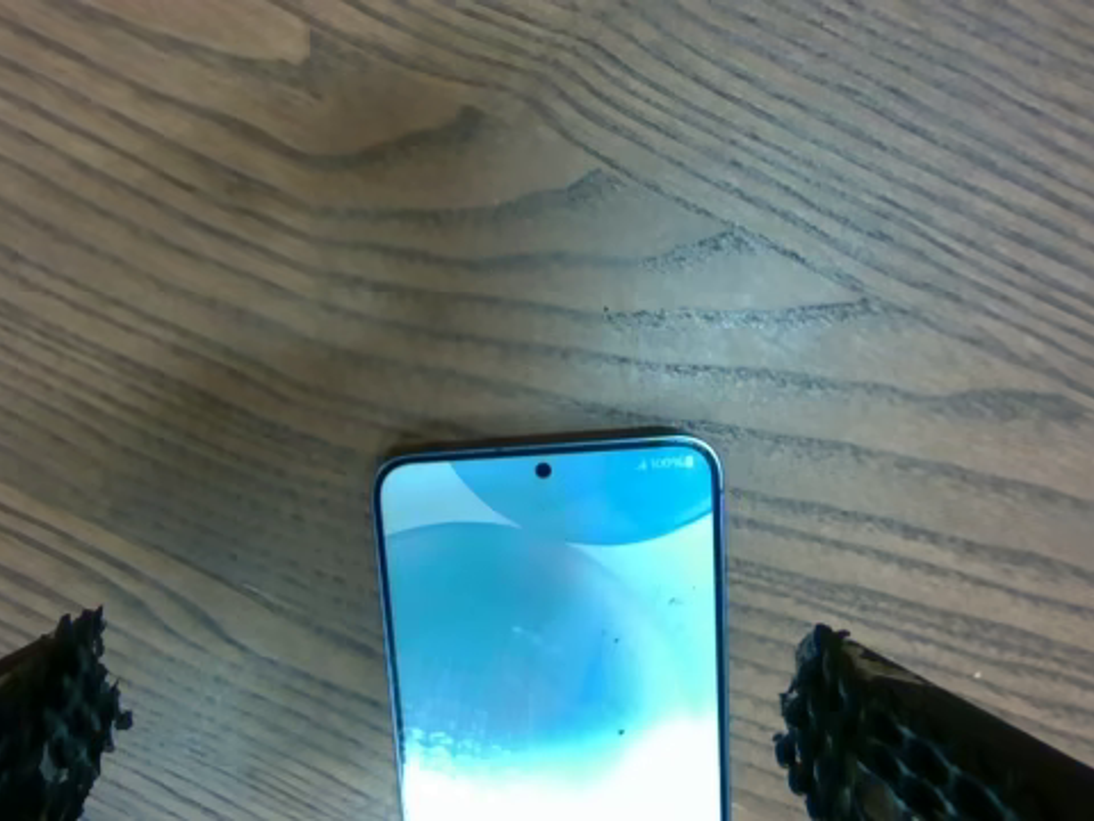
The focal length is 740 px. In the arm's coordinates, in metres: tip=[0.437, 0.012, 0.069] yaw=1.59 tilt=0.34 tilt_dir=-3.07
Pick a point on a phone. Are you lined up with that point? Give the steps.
Phone: pixel (550, 537)
Where the gripper would land: (459, 528)
Offset right in the picture ≈ 0.020 m
Offset up in the picture ≈ -0.001 m
Picture right, in the arm's axes = (cos(yaw), sin(yaw)) = (cos(1.59), sin(1.59)) = (-0.019, 1.000)
Picture up, in the arm's axes = (-sin(yaw), cos(yaw)) = (-1.000, -0.019)
Move = offset right × picture right + offset up × picture up = 0.020 × (-0.019, 1.000) + (-0.001) × (-1.000, -0.019) = (0.001, 0.020) m
New position = tip + move = (0.437, 0.012) + (0.001, 0.020) = (0.438, 0.032) m
Distance to move = √(0.001² + 0.020²) = 0.02002 m
Lined up (within 0.02 m)? 0.02002 ≥ 0.02, so no
